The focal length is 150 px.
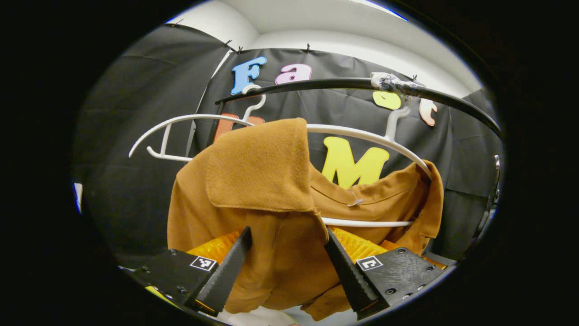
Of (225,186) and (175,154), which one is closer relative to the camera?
(225,186)

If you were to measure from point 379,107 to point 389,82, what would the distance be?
0.611m

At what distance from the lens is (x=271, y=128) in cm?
9.2

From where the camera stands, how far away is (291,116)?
639 mm

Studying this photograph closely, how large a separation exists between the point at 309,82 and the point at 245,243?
214 millimetres

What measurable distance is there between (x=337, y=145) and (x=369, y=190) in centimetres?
45.8

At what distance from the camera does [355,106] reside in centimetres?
57.3

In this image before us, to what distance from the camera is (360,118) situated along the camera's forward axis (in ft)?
1.862

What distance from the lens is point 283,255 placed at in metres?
0.108

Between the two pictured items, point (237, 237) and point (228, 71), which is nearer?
point (237, 237)

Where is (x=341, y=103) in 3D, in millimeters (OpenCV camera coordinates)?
(246, -325, 589)

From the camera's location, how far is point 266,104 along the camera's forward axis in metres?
0.667

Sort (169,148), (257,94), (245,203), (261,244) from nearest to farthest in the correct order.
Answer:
1. (245,203)
2. (261,244)
3. (257,94)
4. (169,148)

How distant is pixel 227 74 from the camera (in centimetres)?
70.7

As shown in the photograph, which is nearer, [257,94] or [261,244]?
[261,244]

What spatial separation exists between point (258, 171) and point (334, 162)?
52.3 cm

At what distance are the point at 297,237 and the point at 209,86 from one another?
3.341 ft

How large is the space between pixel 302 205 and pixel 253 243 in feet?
0.234

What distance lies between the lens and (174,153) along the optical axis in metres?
0.612

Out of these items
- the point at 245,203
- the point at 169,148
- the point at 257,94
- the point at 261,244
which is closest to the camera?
the point at 245,203

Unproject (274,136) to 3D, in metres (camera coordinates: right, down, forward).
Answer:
(-0.009, -0.020, 0.088)

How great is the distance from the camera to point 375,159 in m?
0.527

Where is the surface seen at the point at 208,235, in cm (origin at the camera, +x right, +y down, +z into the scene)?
(-7.9, 7.9, 10.8)
